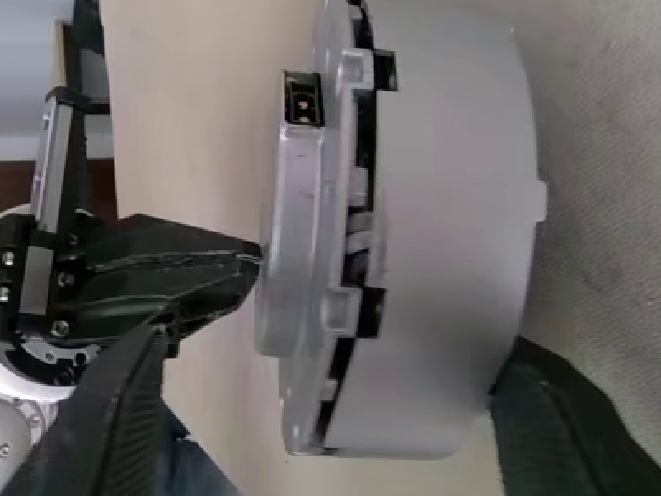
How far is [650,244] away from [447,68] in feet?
0.136

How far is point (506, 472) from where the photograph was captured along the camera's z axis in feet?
0.299

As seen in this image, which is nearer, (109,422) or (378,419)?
(109,422)

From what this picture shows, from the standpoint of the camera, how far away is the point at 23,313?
165mm

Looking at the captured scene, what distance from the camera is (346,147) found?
3.54 inches

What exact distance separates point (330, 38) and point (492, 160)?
3.3 centimetres

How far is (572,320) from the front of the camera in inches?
4.62

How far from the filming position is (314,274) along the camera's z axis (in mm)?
97

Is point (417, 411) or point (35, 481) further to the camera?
point (417, 411)

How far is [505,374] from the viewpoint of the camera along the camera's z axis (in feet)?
0.308

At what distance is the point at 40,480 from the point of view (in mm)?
67

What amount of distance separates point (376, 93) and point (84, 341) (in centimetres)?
11.9

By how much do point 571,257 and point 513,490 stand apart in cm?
4.5

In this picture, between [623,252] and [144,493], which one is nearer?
[144,493]

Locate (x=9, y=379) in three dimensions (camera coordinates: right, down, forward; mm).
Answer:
(-97, 40, 185)

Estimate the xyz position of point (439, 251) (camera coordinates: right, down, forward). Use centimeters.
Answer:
(1.4, 0.0, 8.8)

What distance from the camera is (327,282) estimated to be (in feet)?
0.296

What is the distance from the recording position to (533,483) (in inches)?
3.32

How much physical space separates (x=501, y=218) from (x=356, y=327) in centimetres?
2.4

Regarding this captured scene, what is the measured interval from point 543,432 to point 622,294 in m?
0.036

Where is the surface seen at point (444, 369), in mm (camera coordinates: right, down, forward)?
(16, 17, 93)
